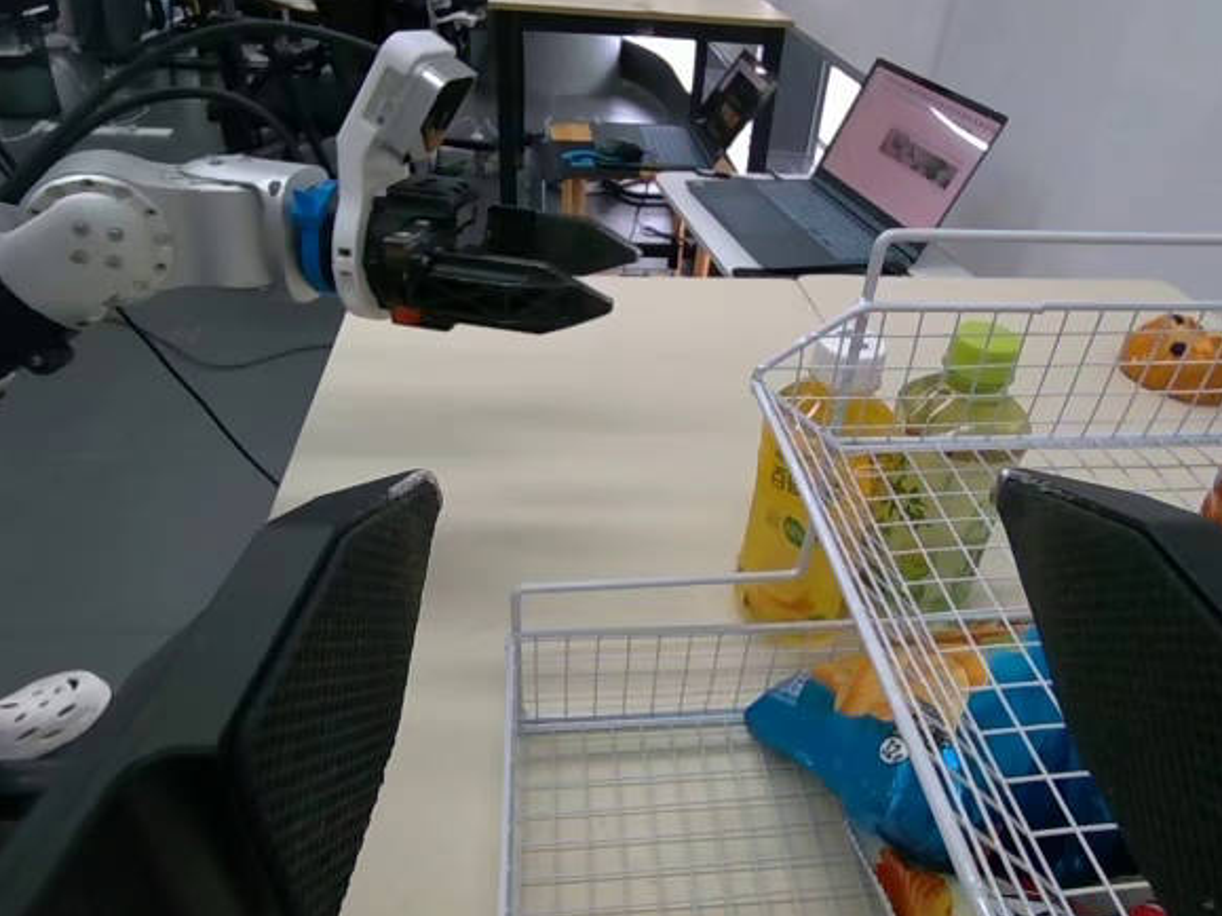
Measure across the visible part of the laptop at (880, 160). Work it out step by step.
Actual size ≈ 35.8 cm
Endpoints: (745, 250), (969, 102)
Size in the image = sqrt((969 - 745)^2 + (250 - 102)^2) = 268 px
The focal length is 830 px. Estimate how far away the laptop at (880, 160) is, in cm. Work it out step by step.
Depth = focal length * actual size / size in the image = 830 * 35.8 / 268 = 110.9 cm
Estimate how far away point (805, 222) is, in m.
1.113
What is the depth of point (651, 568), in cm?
45.9
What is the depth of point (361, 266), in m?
0.365
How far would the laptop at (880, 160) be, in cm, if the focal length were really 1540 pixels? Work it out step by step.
Depth = focal length * actual size / size in the image = 1540 * 35.8 / 268 = 205.7 cm
